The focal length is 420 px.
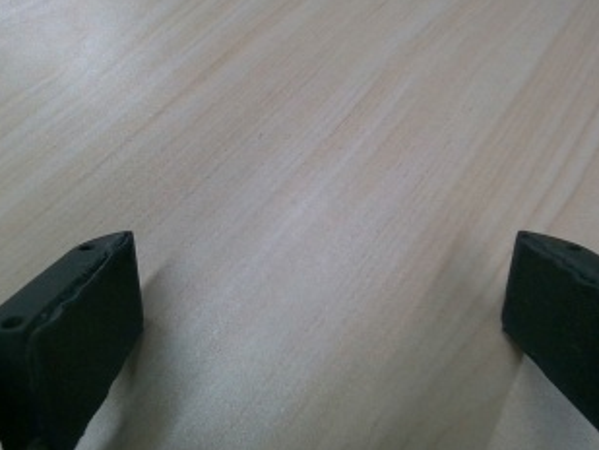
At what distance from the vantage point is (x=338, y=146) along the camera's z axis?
0.129 metres

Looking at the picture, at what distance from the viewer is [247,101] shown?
0.136 m

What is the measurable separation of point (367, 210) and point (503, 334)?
0.046 metres

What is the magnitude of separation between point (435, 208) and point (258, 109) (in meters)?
0.062

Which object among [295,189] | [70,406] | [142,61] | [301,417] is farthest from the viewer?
[142,61]

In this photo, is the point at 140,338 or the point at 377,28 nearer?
the point at 140,338

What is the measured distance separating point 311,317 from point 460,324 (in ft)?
0.120

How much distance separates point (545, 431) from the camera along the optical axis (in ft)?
0.308

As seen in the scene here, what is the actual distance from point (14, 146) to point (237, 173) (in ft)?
0.225

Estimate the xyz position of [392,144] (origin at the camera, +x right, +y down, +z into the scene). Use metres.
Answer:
(0.028, -0.025, 0.130)

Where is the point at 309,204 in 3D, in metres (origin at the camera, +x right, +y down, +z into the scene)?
(0.003, -0.006, 0.119)

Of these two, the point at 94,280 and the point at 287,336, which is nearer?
the point at 94,280

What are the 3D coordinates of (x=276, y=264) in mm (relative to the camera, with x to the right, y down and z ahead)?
(-6, 10, 110)

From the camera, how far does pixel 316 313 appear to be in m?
0.104

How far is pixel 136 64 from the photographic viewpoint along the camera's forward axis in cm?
14.1

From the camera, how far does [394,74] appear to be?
0.474ft

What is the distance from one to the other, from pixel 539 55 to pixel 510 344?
4.24 inches

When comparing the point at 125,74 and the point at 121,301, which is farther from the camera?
the point at 125,74

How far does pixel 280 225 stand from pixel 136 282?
4.2 cm

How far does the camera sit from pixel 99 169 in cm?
12.1

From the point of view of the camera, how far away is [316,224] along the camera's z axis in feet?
0.380

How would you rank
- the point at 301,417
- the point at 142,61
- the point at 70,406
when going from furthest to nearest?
the point at 142,61, the point at 301,417, the point at 70,406

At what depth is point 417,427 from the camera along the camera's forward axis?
9.3 centimetres
